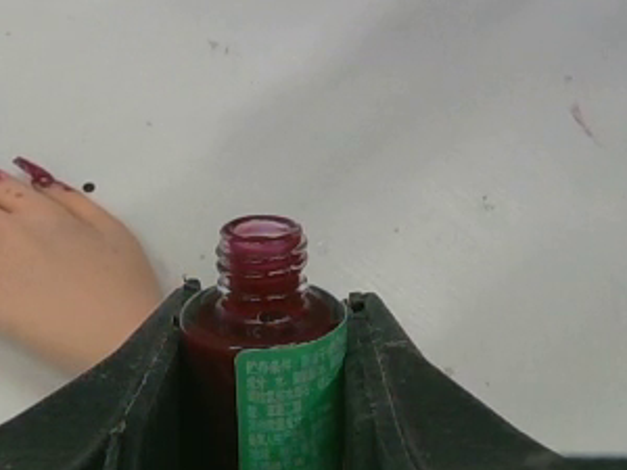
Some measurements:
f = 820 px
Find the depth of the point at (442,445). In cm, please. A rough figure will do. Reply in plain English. Around 8 centimeters.
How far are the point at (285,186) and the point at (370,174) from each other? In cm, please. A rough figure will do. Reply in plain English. I'd say 5 centimeters.
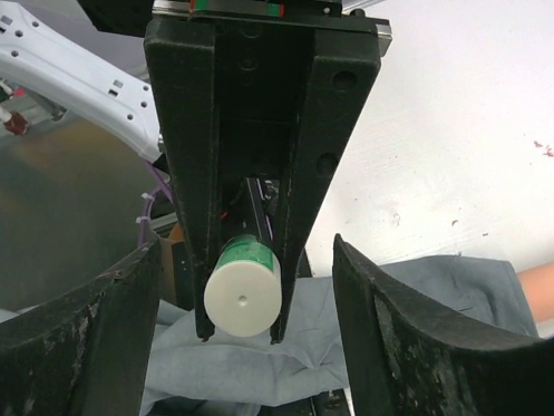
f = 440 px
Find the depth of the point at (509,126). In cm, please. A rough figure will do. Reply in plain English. Around 50 centimeters.
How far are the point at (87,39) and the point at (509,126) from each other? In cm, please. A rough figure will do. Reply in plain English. I'd say 61 centimeters.
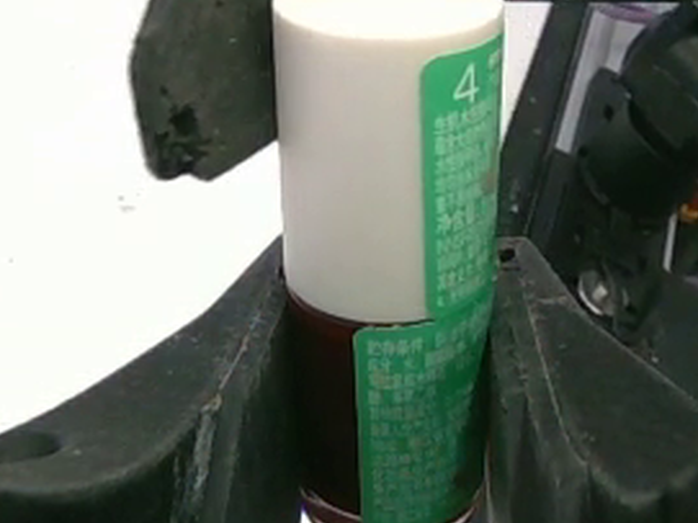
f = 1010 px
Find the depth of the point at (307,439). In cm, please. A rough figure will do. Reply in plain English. Around 12 centimeters.
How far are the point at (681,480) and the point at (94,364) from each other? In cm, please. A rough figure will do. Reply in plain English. I'd say 43 centimeters.
